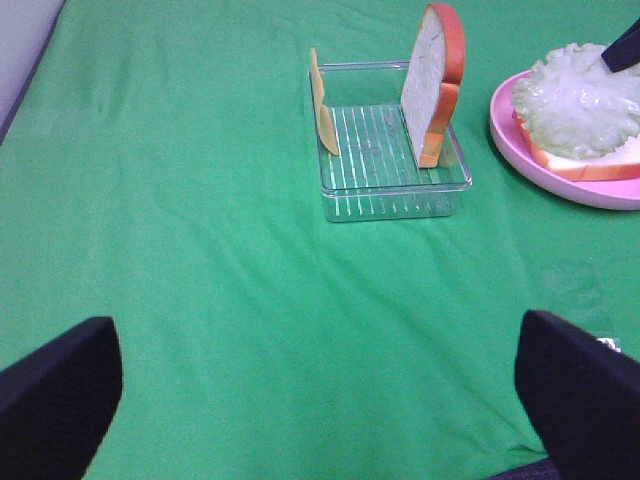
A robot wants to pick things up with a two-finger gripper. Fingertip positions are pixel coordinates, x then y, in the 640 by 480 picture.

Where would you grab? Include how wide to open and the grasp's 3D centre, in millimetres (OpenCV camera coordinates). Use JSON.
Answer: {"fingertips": [[304, 142], [340, 140]], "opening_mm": 38, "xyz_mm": [5, -80, 518]}

